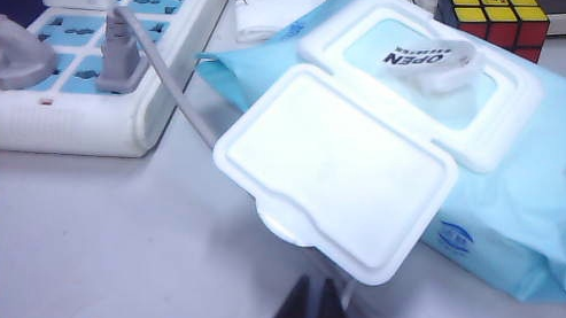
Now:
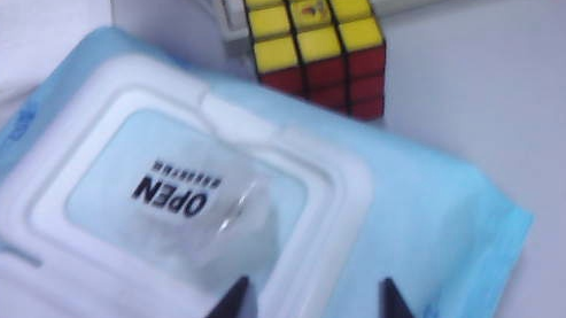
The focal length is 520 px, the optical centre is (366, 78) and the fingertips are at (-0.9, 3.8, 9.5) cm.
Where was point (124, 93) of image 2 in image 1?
[379, 8]
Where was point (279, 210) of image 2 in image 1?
[476, 90]
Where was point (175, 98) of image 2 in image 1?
[412, 15]
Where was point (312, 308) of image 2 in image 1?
[504, 138]
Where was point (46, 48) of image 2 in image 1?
[284, 15]
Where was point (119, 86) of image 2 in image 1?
[377, 3]
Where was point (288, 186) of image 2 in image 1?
[482, 78]
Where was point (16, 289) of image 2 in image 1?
[317, 84]
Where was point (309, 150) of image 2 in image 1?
[501, 61]
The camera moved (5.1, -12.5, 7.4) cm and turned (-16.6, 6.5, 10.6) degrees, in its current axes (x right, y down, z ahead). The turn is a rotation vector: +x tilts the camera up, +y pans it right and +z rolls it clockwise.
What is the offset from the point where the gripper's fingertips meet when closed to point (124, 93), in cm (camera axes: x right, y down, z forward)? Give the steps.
Same point in image 1: (379, 8)
Lens distortion: small
Corrected for the turn = (379, 8) rotated by (16.6, -6.5, -10.6) degrees = (289, -152)
Shift in y = -152 - 93 = -245 px
Pixels from centre = -152 - 78 = -230 px
Depth = (focal length * move down - pixels from centre * move ahead) / shift = (520 * (-12.5) - (-230) * 7.4) / (-245) = (-6500 - (-1702)) / (-245) = -4798 / (-245) = 19.6 cm
Right of the camera = (x - centre x) * depth / focal length = (124 - 366) * 19.6 / 520 = -9.1 cm
Down from the camera = (y - centre y) * depth / focal length = (93 - 78) * 19.6 / 520 = 0.6 cm
Offset = (right, down, depth) - fingertips = (-9.1, 0.6, 19.6) - (-0.9, 3.8, 9.5) = (-8.2, -3.2, 10.1) cm
Is that point where the fingertips would close? no
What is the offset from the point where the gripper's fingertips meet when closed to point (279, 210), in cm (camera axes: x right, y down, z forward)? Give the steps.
Same point in image 1: (476, 90)
Lens distortion: small
Corrected for the turn = (476, 90) rotated by (16.6, -6.5, -10.6) degrees = (405, -78)
Shift in y = -78 - 210 = -288 px
Pixels from centre = -78 - 78 = -156 px
Depth = (focal length * move down - pixels from centre * move ahead) / shift = (520 * (-12.5) - (-156) * 7.4) / (-288) = (-6500 - (-1154.4)) / (-288) = -5345.6 / (-288) = 18.6 cm
Right of the camera = (x - centre x) * depth / focal length = (279 - 366) * 18.6 / 520 = -3.1 cm
Down from the camera = (y - centre y) * depth / focal length = (210 - 78) * 18.6 / 520 = 4.7 cm
Offset = (right, down, depth) - fingertips = (-3.1, 4.7, 18.6) - (-0.9, 3.8, 9.5) = (-2.2, 0.9, 9.1) cm
Is that point where the fingertips would close? no
